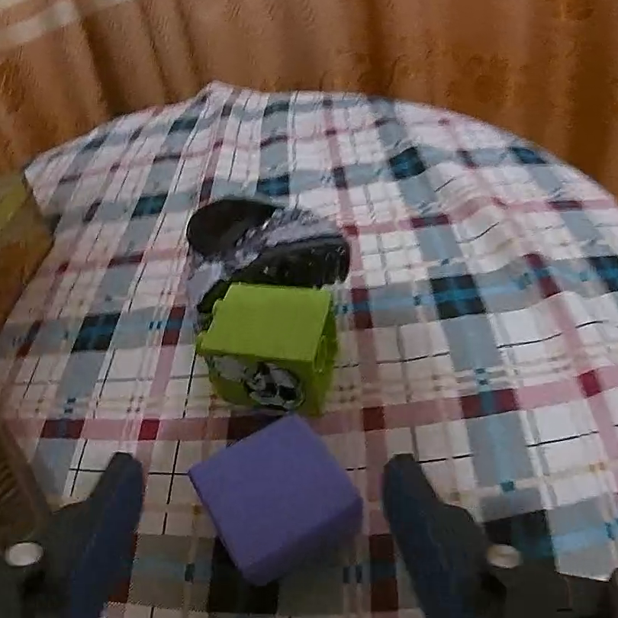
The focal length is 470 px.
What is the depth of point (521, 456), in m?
0.13
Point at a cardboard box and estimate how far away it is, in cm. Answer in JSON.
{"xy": [2, 239], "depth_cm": 23.0}
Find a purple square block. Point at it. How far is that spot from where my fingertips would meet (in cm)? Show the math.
Where the fingertips would meet: at (264, 468), depth ~ 12.9 cm
Purple square block: at (278, 497), depth ~ 12.4 cm
Ahead = object depth - fingertip depth = 12.4 - 12.9 = -0.5 cm
Right of the fingertips ~ 0.4 cm
Down from the fingertips ~ 0.7 cm
Straight-line distance = sqrt(ahead**2 + right**2 + down**2) = sqrt((-0.5)**2 + 0.4**2 + 0.7**2) = 0.9 cm
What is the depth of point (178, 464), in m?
0.16
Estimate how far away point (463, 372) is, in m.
0.16
